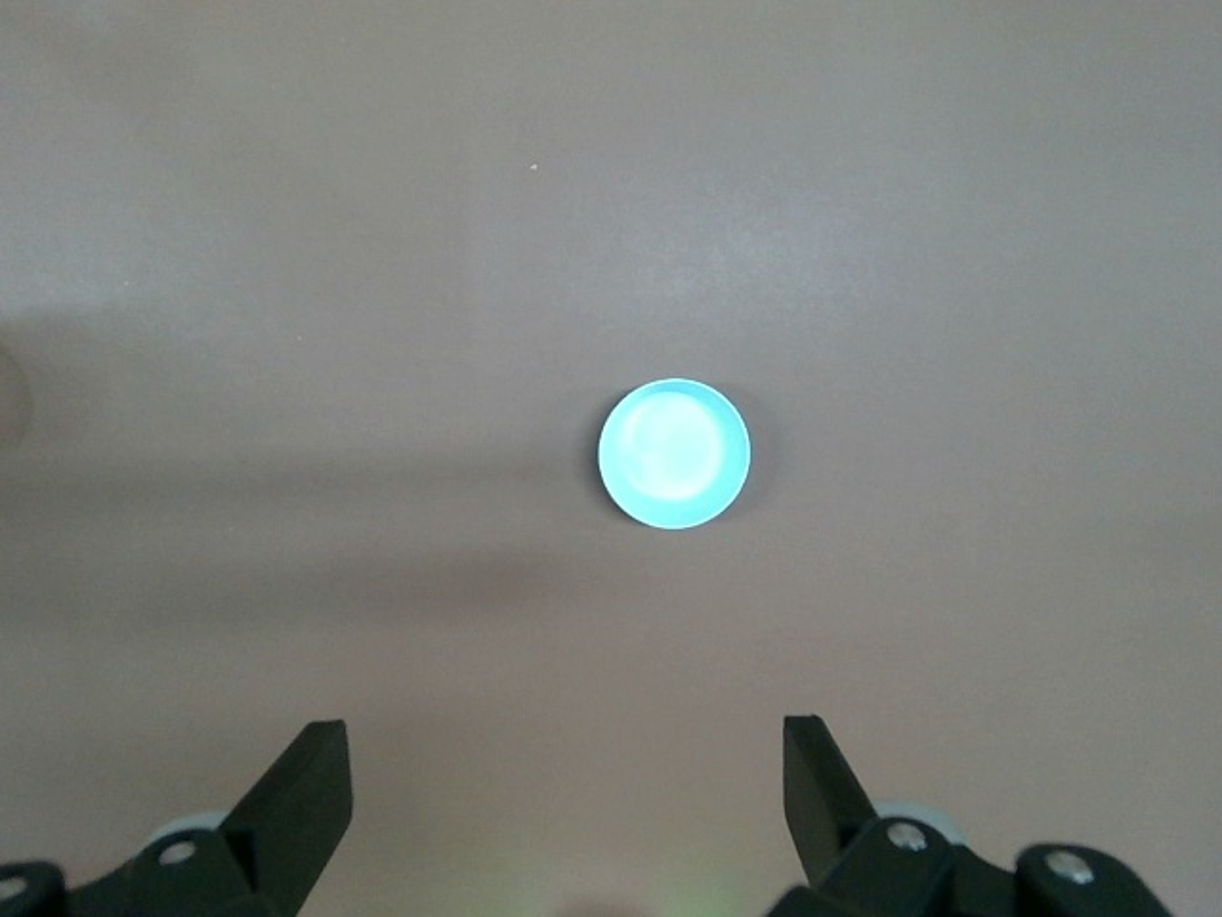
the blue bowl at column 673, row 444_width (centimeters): 12.3
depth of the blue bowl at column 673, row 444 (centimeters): 61.6
